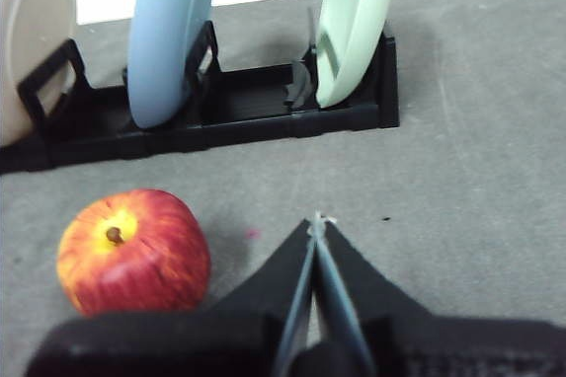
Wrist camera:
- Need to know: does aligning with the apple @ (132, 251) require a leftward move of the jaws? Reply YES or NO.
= YES
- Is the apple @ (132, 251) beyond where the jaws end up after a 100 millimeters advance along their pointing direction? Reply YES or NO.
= NO
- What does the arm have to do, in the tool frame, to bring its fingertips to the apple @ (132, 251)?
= 90 millimeters left, then 53 millimeters down, then 65 millimeters forward
